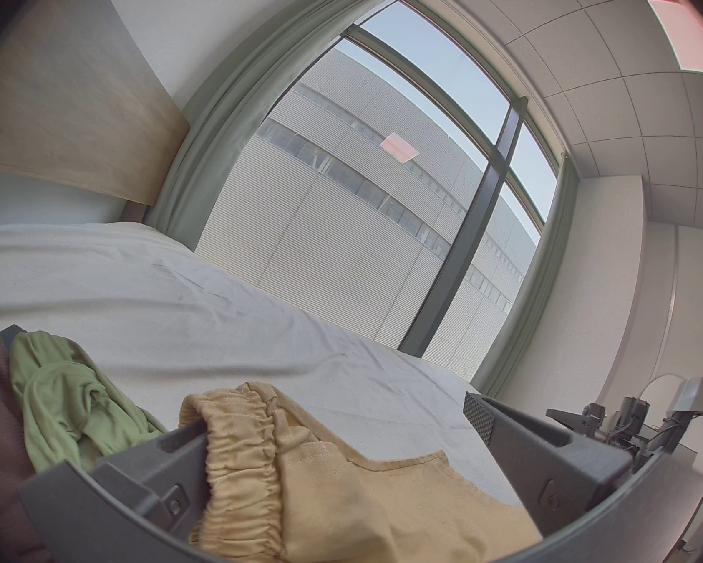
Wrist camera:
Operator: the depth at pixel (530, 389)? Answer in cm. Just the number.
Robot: 132.7
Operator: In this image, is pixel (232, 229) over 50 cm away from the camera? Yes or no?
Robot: yes
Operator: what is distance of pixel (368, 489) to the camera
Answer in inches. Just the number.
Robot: 7.7
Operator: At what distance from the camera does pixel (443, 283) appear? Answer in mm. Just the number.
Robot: 1349
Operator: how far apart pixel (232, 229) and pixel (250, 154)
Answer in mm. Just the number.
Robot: 392
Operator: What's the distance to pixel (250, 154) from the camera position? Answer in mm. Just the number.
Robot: 944
